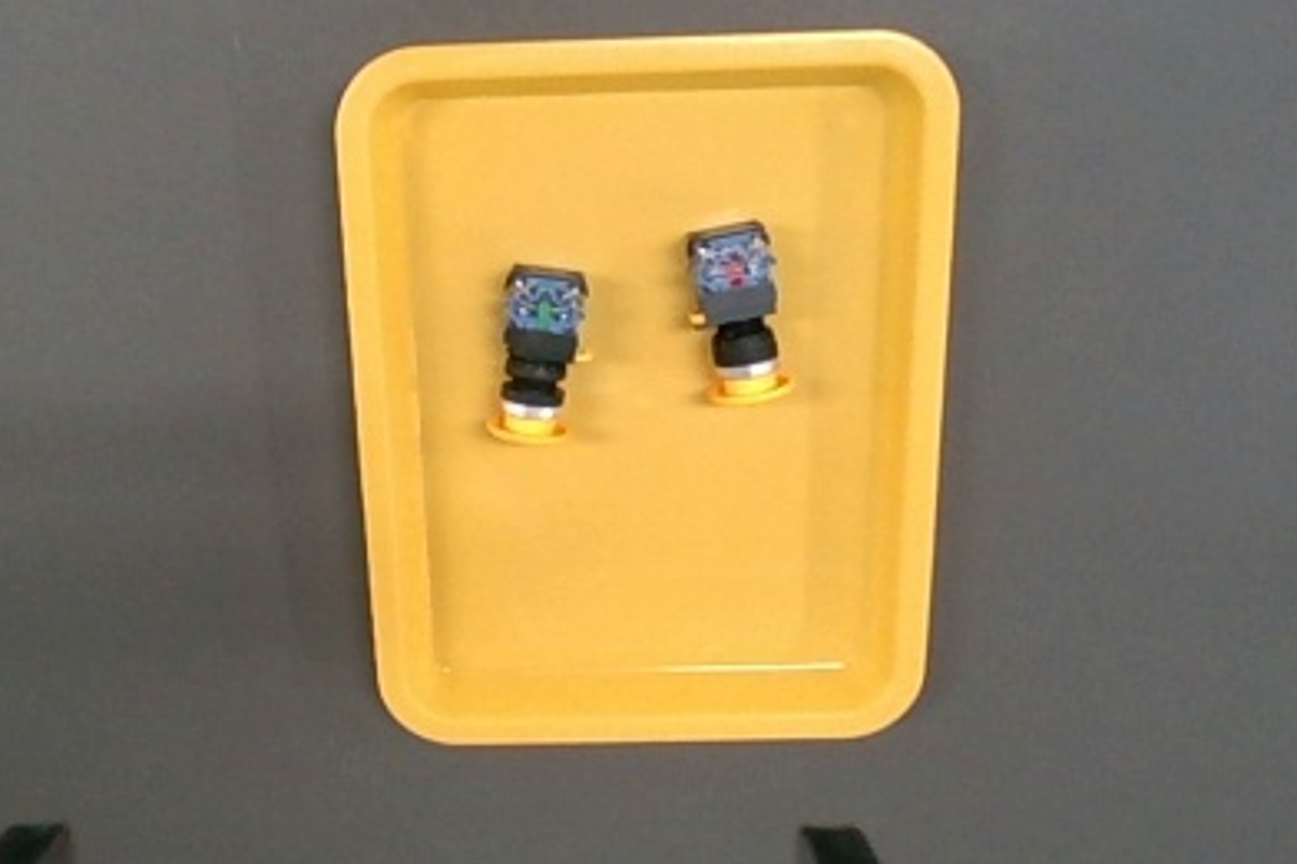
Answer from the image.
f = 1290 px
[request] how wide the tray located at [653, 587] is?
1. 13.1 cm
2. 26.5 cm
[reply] 2
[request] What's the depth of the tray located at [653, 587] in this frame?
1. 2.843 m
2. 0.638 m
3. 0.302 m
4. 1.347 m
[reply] 2
